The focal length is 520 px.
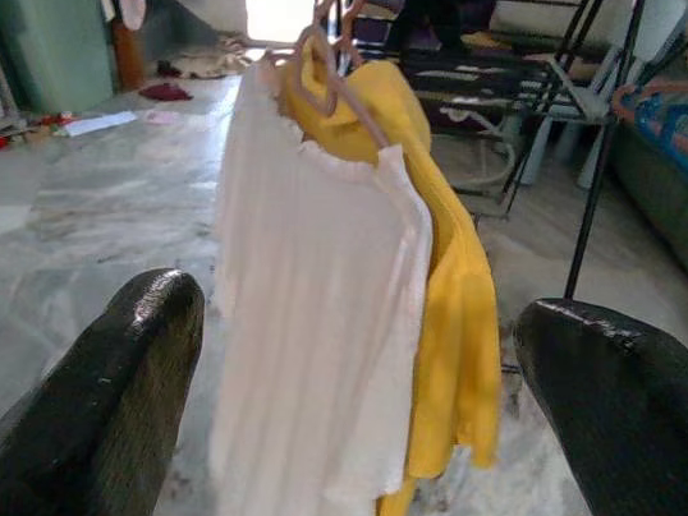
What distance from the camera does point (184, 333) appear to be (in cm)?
8.7

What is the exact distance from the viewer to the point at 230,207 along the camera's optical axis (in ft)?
2.047

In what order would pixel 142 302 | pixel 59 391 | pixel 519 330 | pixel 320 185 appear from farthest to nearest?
pixel 320 185, pixel 519 330, pixel 142 302, pixel 59 391

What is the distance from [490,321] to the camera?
0.363 meters

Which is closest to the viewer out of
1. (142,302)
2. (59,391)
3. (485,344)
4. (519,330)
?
(59,391)

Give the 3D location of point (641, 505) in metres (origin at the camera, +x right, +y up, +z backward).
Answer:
(0.039, -0.033, -0.069)

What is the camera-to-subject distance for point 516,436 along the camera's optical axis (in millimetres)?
1037

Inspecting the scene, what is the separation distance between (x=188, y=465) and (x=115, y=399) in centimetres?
97.1

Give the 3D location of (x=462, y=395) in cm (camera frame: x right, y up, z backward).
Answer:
(9.0, -10.5, -39.9)

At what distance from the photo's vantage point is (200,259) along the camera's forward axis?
139.9 cm

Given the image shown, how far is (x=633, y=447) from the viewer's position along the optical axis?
7.1 centimetres

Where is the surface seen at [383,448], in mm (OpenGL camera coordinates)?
(31, -157, -424)

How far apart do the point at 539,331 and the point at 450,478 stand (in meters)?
0.956

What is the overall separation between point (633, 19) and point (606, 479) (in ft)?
3.562

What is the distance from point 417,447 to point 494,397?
78 mm

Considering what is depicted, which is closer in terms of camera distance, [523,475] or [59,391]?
[59,391]

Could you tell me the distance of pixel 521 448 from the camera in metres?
1.014

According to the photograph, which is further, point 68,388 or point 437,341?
point 437,341

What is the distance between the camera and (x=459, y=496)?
92.9 centimetres

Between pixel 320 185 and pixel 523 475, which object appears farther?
pixel 523 475

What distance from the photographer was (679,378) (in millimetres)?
68

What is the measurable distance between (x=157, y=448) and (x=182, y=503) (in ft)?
3.025
